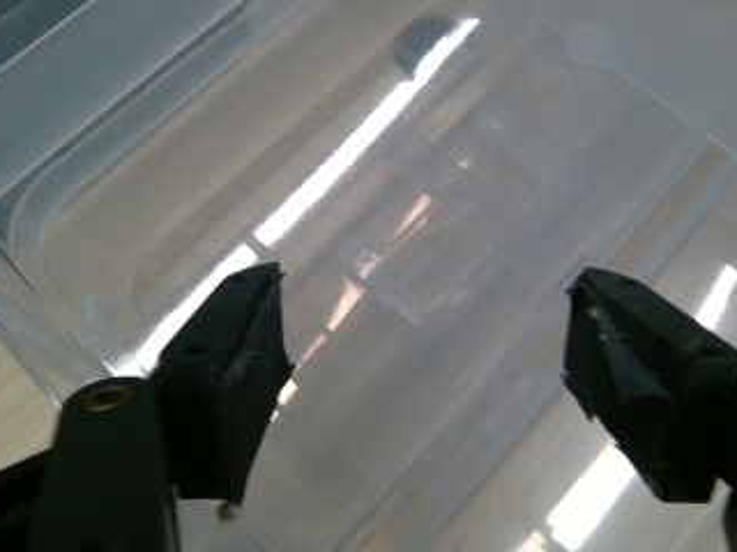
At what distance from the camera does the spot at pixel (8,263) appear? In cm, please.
Roughly 26.8 centimeters.
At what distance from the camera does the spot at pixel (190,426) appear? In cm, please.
Roughly 7.4 centimeters.
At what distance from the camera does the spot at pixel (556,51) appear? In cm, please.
Roughly 31.4 centimeters.
